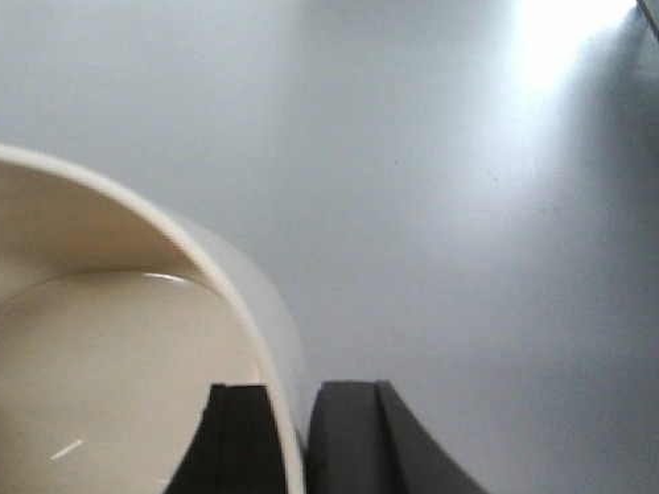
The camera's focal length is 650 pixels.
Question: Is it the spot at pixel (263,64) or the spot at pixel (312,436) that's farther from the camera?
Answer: spot at pixel (263,64)

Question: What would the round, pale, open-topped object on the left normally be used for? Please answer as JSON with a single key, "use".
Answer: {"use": "holding things inside it"}

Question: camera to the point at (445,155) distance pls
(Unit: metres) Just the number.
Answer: 1.674

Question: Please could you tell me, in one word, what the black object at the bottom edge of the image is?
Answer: Gripper

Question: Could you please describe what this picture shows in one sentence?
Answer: A round, cream-coloured container sits at the left on a smooth grey surface with a bright reflection at the top right, while the black fingers of a gripper reach in from the bottom edge.

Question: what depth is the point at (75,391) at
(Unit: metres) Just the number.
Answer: 0.166

